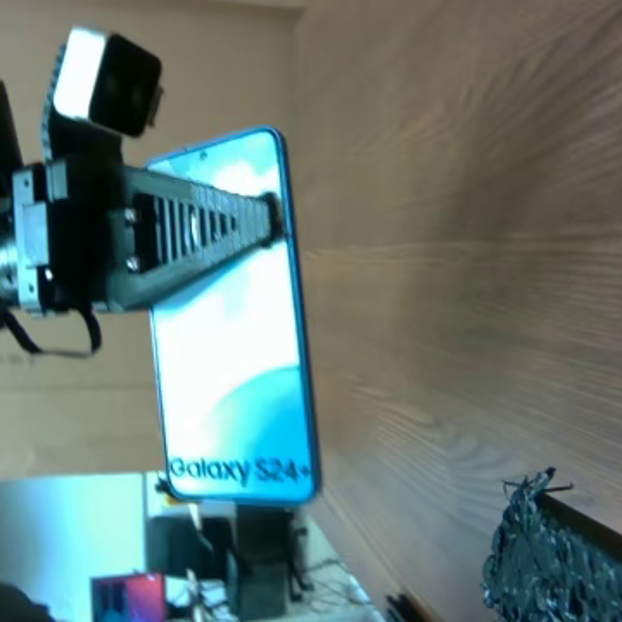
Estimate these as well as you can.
The phone at (232, 370) appears at a camera distance of 24 centimeters.
